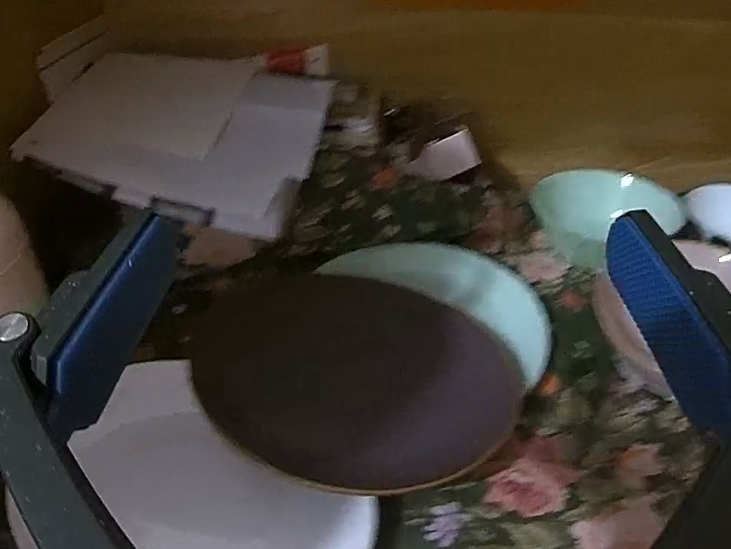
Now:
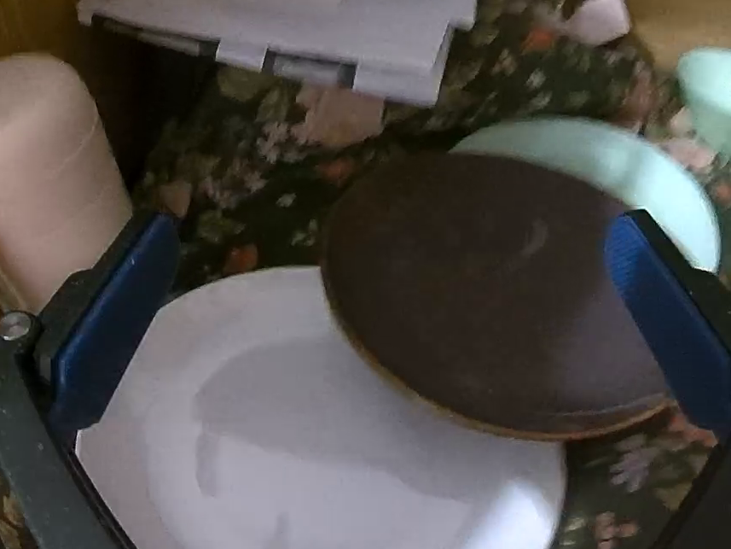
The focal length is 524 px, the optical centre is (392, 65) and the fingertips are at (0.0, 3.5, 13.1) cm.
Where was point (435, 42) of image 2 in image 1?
[271, 193]
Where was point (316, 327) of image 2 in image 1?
[183, 409]
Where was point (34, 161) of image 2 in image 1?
out of view
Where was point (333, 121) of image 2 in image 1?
[213, 248]
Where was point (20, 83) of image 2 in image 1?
out of view
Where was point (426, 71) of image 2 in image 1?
[258, 218]
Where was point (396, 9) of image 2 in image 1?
[247, 165]
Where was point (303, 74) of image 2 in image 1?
[178, 215]
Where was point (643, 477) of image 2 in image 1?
[454, 536]
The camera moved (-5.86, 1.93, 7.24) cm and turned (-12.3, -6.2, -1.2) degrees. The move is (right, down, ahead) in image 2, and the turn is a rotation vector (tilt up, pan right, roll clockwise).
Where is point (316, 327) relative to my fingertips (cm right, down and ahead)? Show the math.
Same point in image 1: (183, 409)
Lens distortion: too large to triangulate
Estimated depth ≈ 22.8 cm
Right of the camera ≈ -3.7 cm
Down from the camera ≈ 12.6 cm
Offset = (right, down, depth) - fingertips = (-3.7, 12.6, 22.8) - (0.0, 3.5, 13.1) = (-3.7, 9.1, 9.7) cm
Between the fingers? no
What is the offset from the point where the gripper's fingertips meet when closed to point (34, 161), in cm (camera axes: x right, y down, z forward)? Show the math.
Same point in image 1: out of view, so can't triangulate
Estimated depth ≈ 16.0 cm
Right of the camera ≈ -13.4 cm
Down from the camera ≈ 3.6 cm
Offset = (right, down, depth) - fingertips = (-13.4, 3.6, 16.0) - (0.0, 3.5, 13.1) = (-13.4, 0.1, 2.9) cm
Between the fingers? no
